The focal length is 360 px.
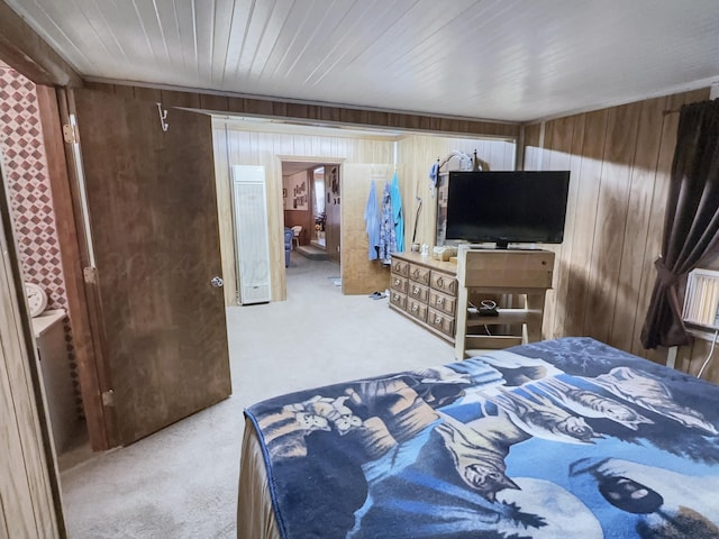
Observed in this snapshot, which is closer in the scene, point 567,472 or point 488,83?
point 567,472

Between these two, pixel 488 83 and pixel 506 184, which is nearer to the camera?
pixel 488 83

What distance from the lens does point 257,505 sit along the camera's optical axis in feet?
3.49

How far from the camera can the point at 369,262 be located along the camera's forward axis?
5602 mm

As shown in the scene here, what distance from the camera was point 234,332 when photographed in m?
4.03

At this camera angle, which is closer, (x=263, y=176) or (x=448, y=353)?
(x=448, y=353)

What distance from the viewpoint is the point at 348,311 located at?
15.7 feet

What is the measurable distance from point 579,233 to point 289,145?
386 cm

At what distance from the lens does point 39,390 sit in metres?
1.17

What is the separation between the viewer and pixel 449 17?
1549mm

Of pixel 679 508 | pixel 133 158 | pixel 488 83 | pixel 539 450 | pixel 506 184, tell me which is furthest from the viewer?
pixel 506 184

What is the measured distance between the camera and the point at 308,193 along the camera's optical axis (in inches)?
424

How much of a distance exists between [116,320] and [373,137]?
4489mm

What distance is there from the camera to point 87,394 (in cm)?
209

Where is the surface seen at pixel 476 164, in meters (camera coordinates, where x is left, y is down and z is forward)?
(-1.33, -1.19, 4.06)

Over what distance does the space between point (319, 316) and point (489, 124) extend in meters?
2.91

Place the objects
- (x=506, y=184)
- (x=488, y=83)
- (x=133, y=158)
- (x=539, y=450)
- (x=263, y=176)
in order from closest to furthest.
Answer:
(x=539, y=450), (x=133, y=158), (x=488, y=83), (x=506, y=184), (x=263, y=176)

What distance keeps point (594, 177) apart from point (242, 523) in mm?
3370

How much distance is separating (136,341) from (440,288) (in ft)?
9.17

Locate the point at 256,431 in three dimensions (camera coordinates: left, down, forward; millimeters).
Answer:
(352, 556, 1225)

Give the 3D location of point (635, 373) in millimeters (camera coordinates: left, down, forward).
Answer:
(-1251, 471, 1622)

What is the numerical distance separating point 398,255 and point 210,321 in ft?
9.17

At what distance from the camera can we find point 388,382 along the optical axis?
1.53 m
